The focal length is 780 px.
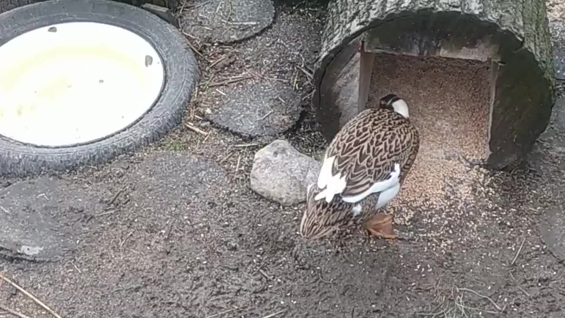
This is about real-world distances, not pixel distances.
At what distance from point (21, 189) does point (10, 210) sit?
0.12 m

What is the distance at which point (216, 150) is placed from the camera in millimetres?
3402

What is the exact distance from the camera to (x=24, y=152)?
3250mm

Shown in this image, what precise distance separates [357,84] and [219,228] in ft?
2.60

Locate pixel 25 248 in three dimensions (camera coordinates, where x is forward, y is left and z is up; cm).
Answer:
(294, 96, -34)

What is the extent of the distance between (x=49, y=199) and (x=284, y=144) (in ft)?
3.21

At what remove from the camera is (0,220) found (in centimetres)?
304

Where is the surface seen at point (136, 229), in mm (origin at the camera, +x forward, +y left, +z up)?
(3043, 569, -275)

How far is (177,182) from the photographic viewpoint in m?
3.23

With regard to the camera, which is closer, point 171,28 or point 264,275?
point 264,275

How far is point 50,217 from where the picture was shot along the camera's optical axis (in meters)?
3.05

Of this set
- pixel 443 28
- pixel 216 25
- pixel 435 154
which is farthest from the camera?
pixel 216 25

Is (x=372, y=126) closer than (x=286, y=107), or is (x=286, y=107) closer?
(x=372, y=126)

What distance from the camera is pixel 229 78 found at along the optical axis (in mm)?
3727

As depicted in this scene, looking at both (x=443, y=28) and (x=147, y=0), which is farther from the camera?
(x=147, y=0)

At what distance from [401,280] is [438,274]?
0.48 ft

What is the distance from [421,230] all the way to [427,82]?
93 centimetres

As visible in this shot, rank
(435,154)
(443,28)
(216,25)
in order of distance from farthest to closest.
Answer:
(216,25) → (435,154) → (443,28)

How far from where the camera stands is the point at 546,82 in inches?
115

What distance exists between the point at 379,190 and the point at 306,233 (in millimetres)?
312

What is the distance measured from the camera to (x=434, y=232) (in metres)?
3.04

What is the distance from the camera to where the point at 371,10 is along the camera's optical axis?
9.36ft

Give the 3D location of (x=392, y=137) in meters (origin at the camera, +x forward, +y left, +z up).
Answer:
(2.95, -0.41, 0.08)
